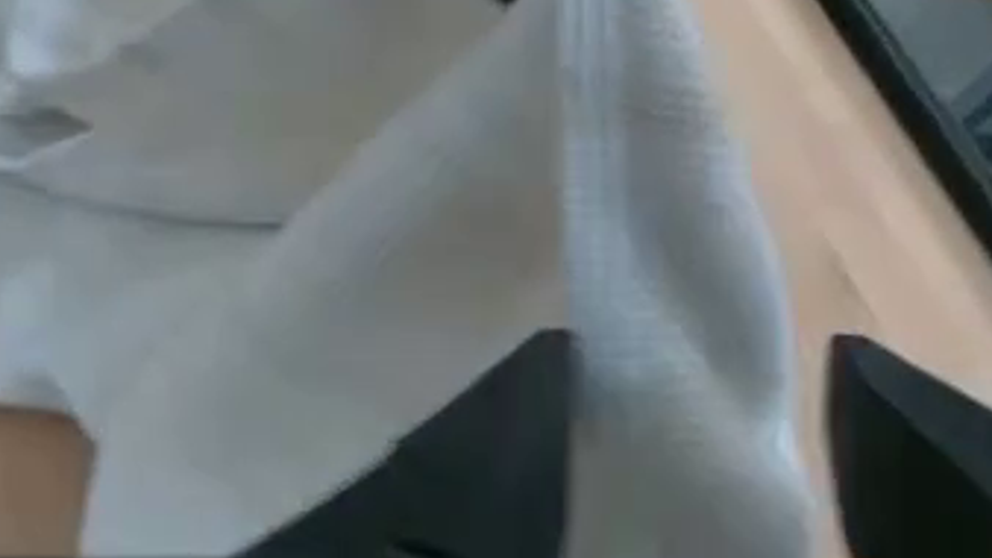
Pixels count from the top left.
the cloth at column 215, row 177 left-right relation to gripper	Left
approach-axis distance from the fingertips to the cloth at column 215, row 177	123 millimetres
